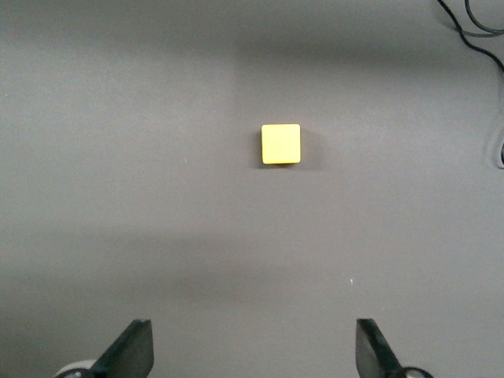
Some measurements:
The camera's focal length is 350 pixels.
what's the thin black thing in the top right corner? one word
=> cable
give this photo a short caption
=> small object on a grey surface
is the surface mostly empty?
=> yes, mostly empty
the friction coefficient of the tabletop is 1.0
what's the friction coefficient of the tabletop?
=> the tabletop's friction coefficient is 1.0.
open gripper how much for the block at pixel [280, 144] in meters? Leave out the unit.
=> 0.053
